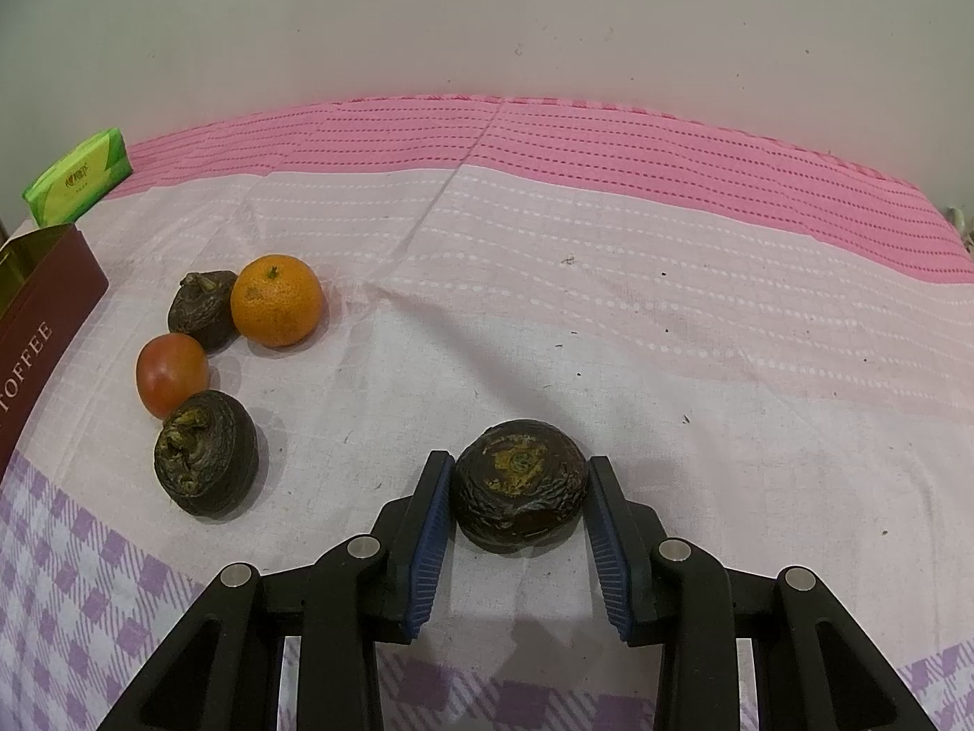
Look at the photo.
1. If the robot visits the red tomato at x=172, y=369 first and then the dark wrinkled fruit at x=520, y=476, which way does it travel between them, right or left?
Right
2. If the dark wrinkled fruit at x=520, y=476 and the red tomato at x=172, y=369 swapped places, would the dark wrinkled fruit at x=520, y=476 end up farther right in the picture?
No
